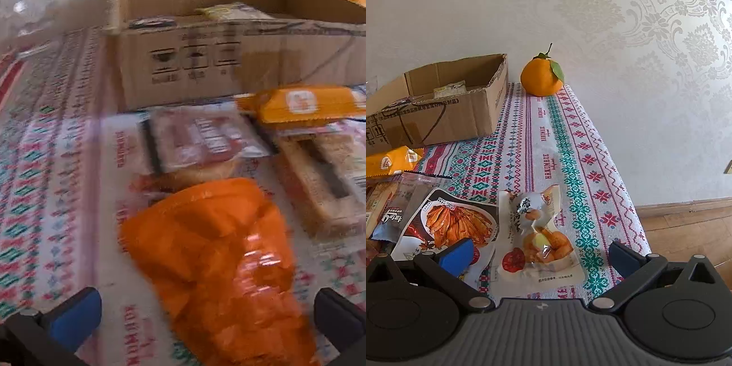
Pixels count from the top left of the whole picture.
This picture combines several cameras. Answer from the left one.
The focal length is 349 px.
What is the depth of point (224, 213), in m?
0.138
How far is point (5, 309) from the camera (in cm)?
14.8
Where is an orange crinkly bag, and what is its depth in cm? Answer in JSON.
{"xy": [225, 265], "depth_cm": 13.0}
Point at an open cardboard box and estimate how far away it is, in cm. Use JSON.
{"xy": [249, 53], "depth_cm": 24.6}
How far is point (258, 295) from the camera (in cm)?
12.7
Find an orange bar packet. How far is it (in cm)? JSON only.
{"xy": [305, 105], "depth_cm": 19.3}
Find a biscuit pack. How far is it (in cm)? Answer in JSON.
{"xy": [338, 185], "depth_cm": 17.9}
